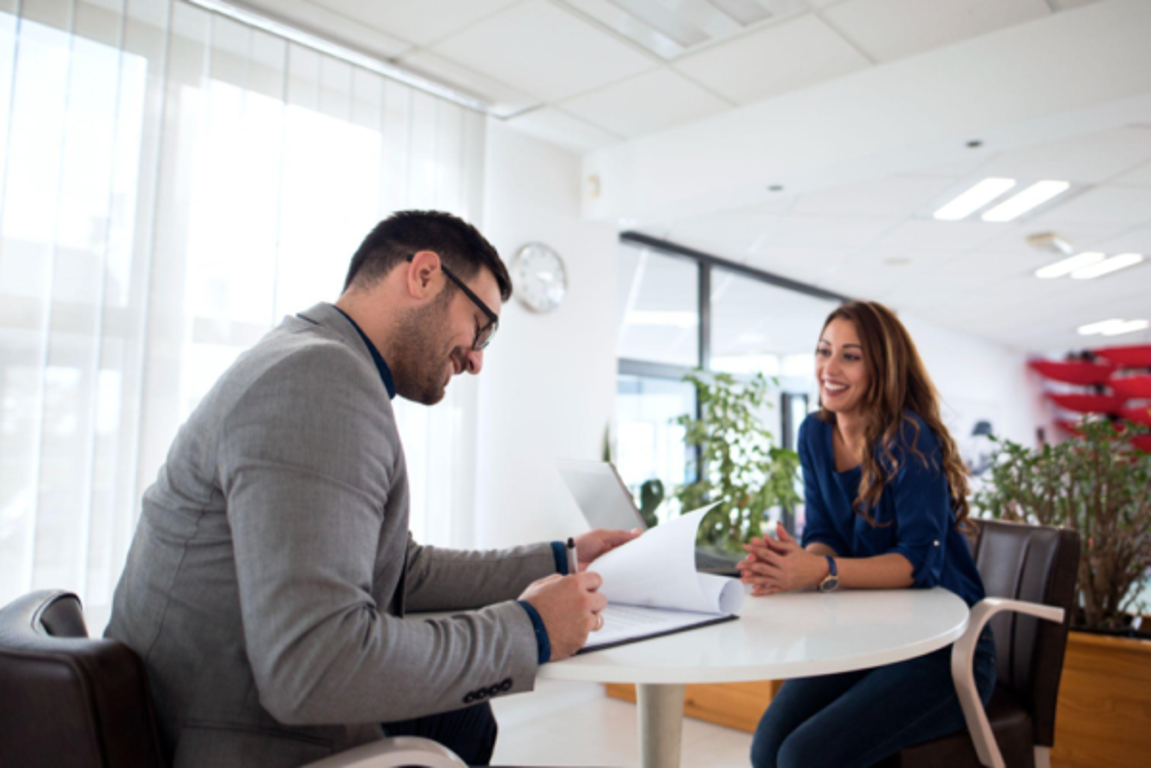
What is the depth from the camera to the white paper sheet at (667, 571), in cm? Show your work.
Edges: (578, 652), (743, 602)
Physical size across the line of sight ≈ 29.2 cm
Size in the image = √((743 - 578)² + (652 - 602)²) = 172 px
Focal length ≈ 790 px
Distance from the camera = focal length × physical size / size in the image = 790 × 29.2 / 172 = 134.1 cm
